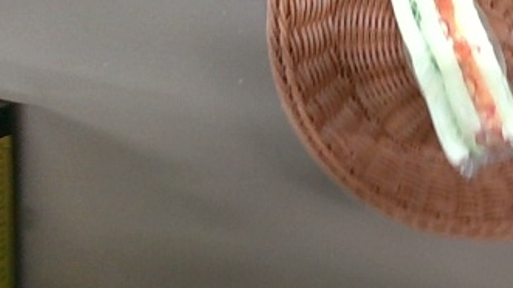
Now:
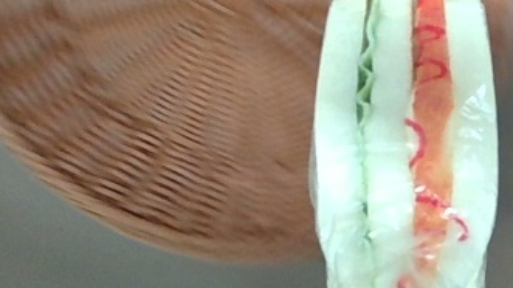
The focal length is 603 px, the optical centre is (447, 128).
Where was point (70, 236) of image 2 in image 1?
[336, 244]
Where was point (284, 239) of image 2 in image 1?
out of view
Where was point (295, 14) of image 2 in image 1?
out of view
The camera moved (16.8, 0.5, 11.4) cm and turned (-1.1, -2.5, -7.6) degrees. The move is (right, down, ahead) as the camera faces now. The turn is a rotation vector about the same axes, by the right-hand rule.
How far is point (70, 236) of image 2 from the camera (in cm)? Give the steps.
In image 1: (336, 244)
Lens distortion: small
With the camera's turn undone = (336, 244) rotated by (1.1, 2.5, 7.6) degrees = (350, 217)
Disparity in x = 350 - 70 = 280 px
Pixels from centre = 350 - 447 = -97 px
Depth = (focal length * move right - pixels from centre * move ahead) / disparity = (603 * 16.8 - (-97) * 11.4) / 280 = (10130.4 - (-1105.8)) / 280 = 11236.2 / 280 = 40.1 cm
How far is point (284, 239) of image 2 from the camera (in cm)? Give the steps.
In image 1: out of view, so can't triangulate
Estimated depth ≈ 32.7 cm
